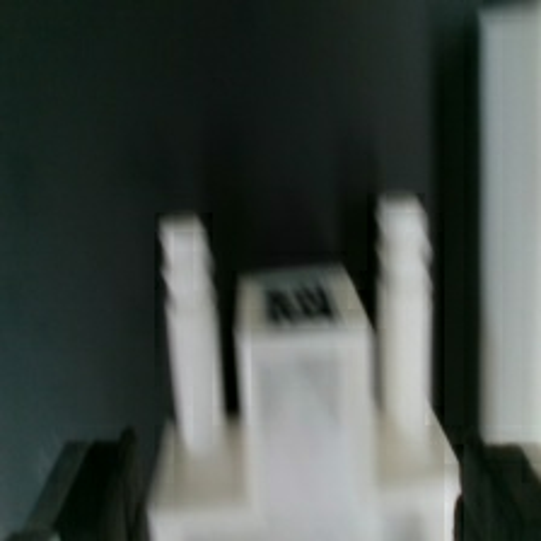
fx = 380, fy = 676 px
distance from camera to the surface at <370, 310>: 14.6 centimeters
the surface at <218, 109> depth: 13.2 centimeters
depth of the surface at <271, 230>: 14.0 centimeters
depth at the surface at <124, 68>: 12.8 centimeters
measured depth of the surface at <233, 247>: 14.0 centimeters
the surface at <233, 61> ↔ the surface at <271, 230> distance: 3.6 centimeters
